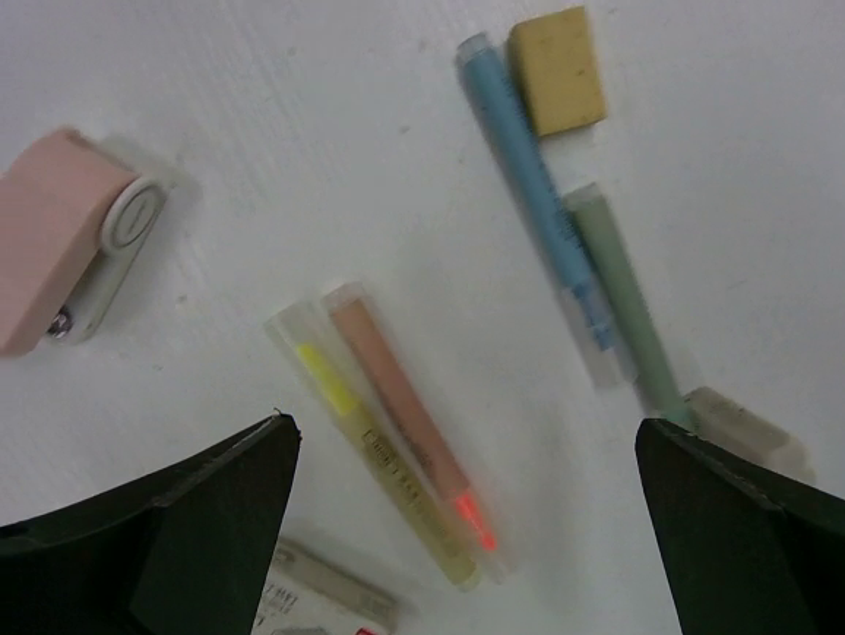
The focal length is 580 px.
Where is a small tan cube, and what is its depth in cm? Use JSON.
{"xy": [550, 44], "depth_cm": 16.6}
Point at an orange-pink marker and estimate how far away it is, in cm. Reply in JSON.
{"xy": [353, 318], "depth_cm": 18.6}
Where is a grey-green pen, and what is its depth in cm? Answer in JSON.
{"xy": [586, 204], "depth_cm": 18.4}
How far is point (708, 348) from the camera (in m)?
0.203
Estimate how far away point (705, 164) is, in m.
0.189
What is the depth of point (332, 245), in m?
0.183
